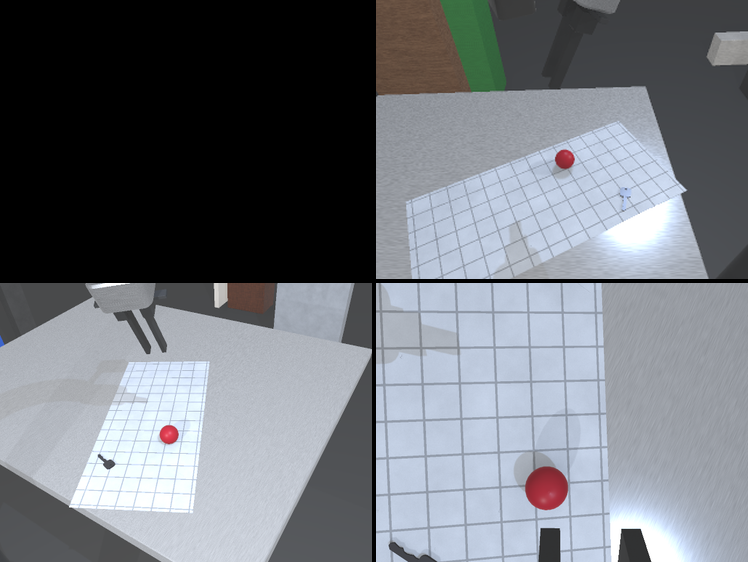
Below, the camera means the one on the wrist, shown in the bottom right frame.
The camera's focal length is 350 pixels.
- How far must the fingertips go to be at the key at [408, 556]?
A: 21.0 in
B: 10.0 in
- B
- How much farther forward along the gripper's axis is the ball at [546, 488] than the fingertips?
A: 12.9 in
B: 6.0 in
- B
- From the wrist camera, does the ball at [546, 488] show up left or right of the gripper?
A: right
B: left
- B
